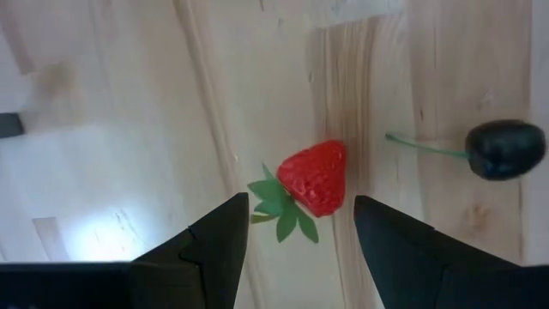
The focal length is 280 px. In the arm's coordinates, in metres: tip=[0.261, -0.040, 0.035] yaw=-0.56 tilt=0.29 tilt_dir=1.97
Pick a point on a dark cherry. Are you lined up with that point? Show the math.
Dark cherry: pixel (503, 148)
Going straight down, the gripper lands at: (305, 200)
Error right in the picture ≈ 0.073 m
Error up in the picture ≈ 0.023 m
Picture right, in the arm's axes = (cos(yaw), sin(yaw)) = (cos(-0.56), sin(-0.56)) = (0.847, -0.531)
Picture up, in the arm's axes = (-sin(yaw), cos(yaw)) = (0.531, 0.847)
Move = error right * picture right + error up * picture up = 0.073 * (0.847, -0.531) + 0.023 * (0.531, 0.847) = (0.074, -0.019) m
Target = tip + move = (0.261, -0.040) + (0.074, -0.019) = (0.335, -0.059) m
Length of the move = sqrt(0.074^2 + (-0.019)^2) = 0.076 m
Lined up (within 0.02 m)? 0.076 >= 0.02, so no
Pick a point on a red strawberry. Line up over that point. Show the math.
Red strawberry: pixel (313, 175)
Going straight down, the gripper lands at: (305, 200)
Error right in the picture ≈ 0.003 m
Error up in the picture ≈ 0.010 m
Picture right, in the arm's axes = (cos(yaw), sin(yaw)) = (cos(-0.56), sin(-0.56)) = (0.847, -0.531)
Picture up, in the arm's axes = (-sin(yaw), cos(yaw)) = (0.531, 0.847)
Move = error right * picture right + error up * picture up = 0.003 * (0.847, -0.531) + 0.010 * (0.531, 0.847) = (0.008, 0.007) m
Target = tip + move = (0.261, -0.040) + (0.008, 0.007) = (0.269, -0.033) m
Length of the move = sqrt(0.008^2 + 0.007^2) = 0.011 m
Already lined up (within 0.02 m)? 0.011 < 0.02, so yes
